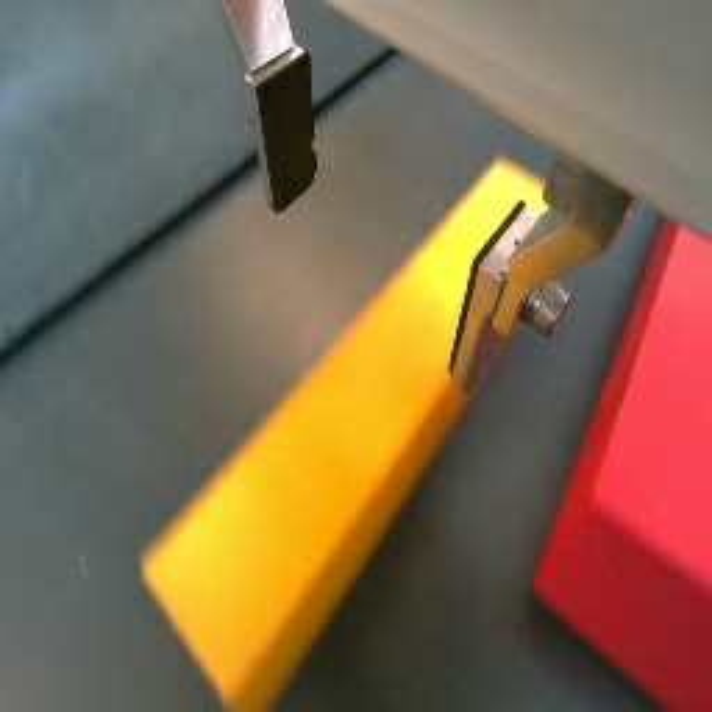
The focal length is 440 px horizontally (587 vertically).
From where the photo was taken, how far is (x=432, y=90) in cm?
32.9

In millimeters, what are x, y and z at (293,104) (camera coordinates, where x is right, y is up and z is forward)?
(-19, 64, 147)

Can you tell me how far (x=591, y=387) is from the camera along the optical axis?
191 mm

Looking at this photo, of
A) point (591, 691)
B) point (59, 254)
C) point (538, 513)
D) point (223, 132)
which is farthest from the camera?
point (223, 132)

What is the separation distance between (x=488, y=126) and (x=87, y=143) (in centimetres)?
24.9

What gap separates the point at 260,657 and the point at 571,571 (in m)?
0.09

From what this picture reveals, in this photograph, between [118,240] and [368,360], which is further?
[118,240]

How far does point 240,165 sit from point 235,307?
0.09m

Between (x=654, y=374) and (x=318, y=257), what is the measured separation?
158 mm

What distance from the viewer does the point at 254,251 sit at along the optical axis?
0.24 m

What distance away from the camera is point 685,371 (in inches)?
5.01

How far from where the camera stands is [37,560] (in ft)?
0.51

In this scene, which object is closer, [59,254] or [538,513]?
[538,513]

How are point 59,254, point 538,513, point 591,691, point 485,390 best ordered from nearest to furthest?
point 591,691, point 538,513, point 485,390, point 59,254

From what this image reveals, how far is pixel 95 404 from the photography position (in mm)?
188

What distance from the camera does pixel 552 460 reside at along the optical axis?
0.17 metres

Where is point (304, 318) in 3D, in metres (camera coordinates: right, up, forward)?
(-0.021, 0.014, 0.213)

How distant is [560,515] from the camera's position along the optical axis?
153 mm

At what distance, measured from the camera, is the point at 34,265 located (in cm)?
20.7

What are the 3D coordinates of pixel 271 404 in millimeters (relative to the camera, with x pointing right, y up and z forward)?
(-33, -16, 188)

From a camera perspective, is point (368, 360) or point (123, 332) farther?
point (123, 332)

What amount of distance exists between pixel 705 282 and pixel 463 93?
0.22 metres

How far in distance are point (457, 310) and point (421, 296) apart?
1.4 centimetres
